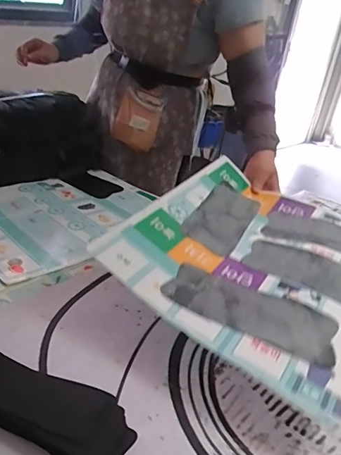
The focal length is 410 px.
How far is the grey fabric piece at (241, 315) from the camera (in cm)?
56.9
